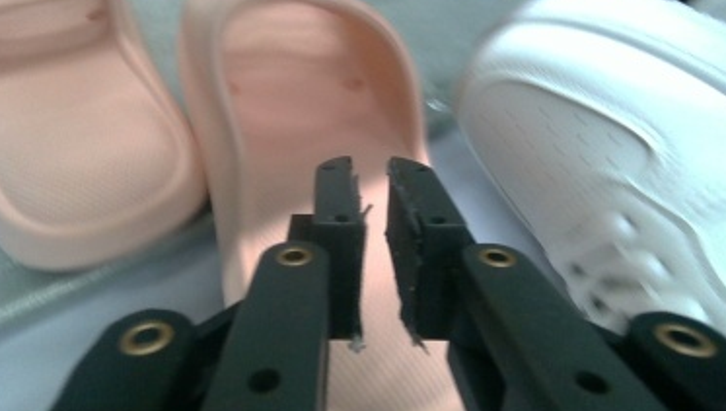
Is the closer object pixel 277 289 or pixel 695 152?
pixel 277 289

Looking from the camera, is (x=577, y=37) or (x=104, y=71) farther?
(x=104, y=71)

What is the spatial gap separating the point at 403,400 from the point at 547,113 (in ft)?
0.389

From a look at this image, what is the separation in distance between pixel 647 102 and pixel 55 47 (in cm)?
26.8

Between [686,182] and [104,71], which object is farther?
[104,71]

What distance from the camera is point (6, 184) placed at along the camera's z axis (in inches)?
5.98

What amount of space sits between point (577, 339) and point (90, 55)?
0.248 meters

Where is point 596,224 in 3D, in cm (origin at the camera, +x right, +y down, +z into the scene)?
(7.9, 0.7, 14.7)

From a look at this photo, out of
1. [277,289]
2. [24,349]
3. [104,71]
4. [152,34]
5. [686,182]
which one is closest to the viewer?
[277,289]

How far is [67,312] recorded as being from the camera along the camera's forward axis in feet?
0.525

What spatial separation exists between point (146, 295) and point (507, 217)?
0.581ft

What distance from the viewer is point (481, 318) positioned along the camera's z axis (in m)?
0.069

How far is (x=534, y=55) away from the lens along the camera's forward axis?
0.155 metres

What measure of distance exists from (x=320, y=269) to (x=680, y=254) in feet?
0.373

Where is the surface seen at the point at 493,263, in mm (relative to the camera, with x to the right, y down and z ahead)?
(23, 11, 77)

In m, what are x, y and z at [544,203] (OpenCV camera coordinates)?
(0.070, -0.001, 0.168)

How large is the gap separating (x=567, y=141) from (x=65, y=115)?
20.5cm

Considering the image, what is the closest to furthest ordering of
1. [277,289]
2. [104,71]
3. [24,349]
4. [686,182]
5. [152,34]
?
[277,289] → [686,182] → [24,349] → [104,71] → [152,34]

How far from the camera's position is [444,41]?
0.316 m

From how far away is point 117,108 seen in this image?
184 millimetres

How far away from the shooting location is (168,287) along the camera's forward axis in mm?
173

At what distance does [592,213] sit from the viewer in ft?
0.485

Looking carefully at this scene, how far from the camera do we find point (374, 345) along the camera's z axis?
16.9cm
